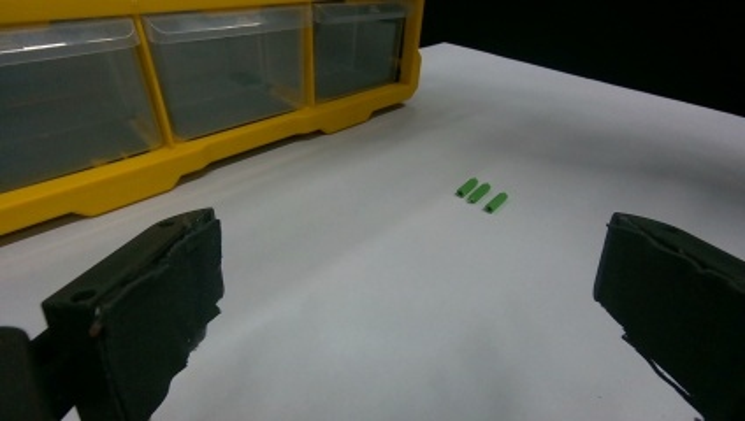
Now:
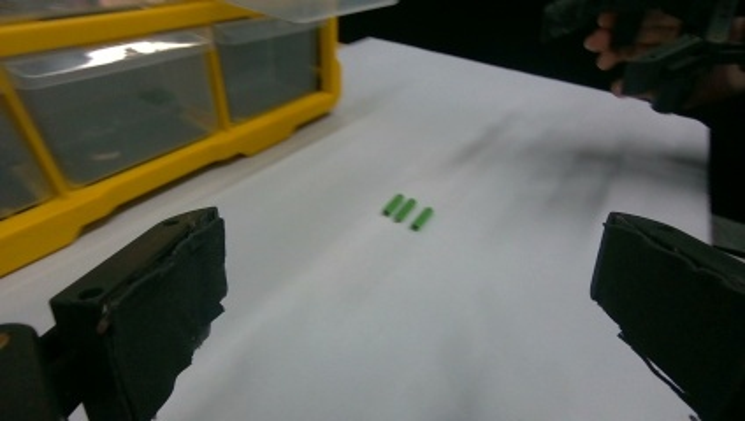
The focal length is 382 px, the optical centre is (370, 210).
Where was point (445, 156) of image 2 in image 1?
[519, 151]
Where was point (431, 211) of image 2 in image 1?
[505, 196]
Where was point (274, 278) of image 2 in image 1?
[351, 238]
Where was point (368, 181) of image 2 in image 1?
[441, 166]
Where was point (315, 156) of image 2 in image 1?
[390, 140]
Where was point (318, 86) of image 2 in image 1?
[397, 77]
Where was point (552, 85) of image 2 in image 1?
[634, 95]
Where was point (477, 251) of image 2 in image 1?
[552, 238]
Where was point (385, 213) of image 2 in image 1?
[459, 194]
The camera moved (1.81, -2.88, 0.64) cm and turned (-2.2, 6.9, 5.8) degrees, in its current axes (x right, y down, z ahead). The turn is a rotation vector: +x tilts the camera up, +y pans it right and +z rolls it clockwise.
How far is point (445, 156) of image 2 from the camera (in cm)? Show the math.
Match in image 1: (519, 151)
Lens distortion: small
Without the rotation = (519, 151) rotated by (2.2, -6.9, -5.8) degrees = (462, 126)
Shift in y = 126 - 156 = -30 px
Pixels from centre = 126 - 210 = -84 px
Depth = (focal length × move down - pixels from centre × move ahead) / shift = (382 × (-2.88) - (-84) × 0.64) / (-30) = (-1100.16 - (-53.76)) / (-30) = -1046.4 / (-30) = 34.9 cm
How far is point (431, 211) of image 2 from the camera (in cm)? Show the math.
Match in image 1: (505, 196)
Lens distortion: small
Without the rotation = (505, 196) rotated by (2.2, -6.9, -5.8) degrees = (453, 171)
Shift in y = 171 - 211 = -40 px
Pixels from centre = 171 - 210 = -39 px
Depth = (focal length × move down - pixels from centre × move ahead) / shift = (382 × (-2.88) - (-39) × 0.64) / (-40) = (-1100.16 - (-24.96)) / (-40) = -1075.2 / (-40) = 26.9 cm
